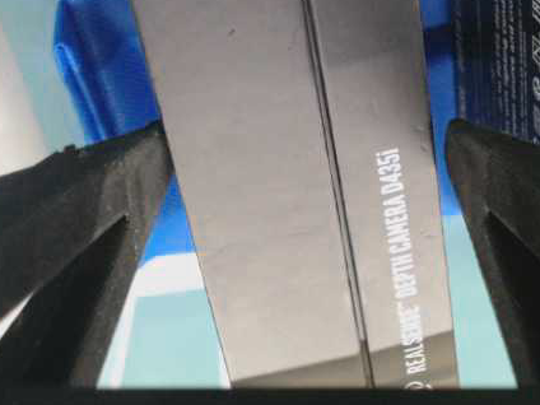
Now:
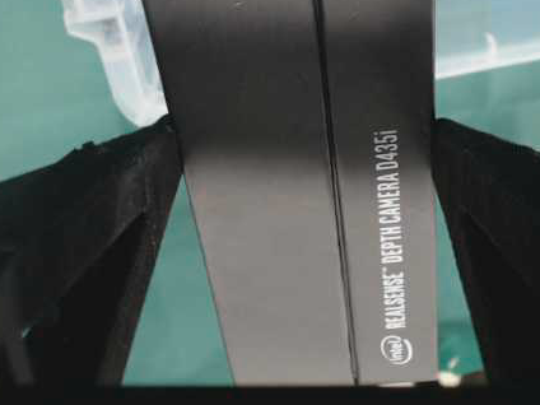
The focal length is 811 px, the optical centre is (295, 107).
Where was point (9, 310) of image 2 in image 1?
on the gripper
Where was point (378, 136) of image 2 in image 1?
moved
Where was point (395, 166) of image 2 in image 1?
moved
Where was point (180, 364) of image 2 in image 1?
out of view
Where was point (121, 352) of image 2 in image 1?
on the gripper
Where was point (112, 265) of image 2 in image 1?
on the gripper
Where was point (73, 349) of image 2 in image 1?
on the gripper
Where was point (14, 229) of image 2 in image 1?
on the gripper
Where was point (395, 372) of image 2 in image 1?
out of view
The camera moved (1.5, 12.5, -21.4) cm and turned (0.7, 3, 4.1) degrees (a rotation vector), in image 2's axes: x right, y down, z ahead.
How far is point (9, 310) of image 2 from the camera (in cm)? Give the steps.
Match in image 1: it moves with the camera, so can't triangulate
Estimated depth: about 9.3 cm
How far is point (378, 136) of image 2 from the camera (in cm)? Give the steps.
Match in image 1: it moved, so can't triangulate
Estimated depth: about 16.0 cm
